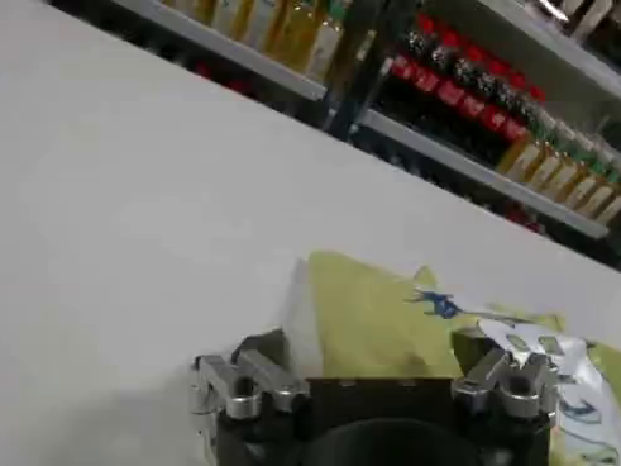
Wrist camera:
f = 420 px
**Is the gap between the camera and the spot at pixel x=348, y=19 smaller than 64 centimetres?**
no

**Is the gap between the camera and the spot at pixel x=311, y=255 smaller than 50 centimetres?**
yes

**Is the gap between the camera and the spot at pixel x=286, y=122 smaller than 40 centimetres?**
no

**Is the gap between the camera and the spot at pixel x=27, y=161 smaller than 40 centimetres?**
yes

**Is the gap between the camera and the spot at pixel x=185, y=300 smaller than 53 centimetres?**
yes

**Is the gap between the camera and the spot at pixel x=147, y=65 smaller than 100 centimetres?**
yes

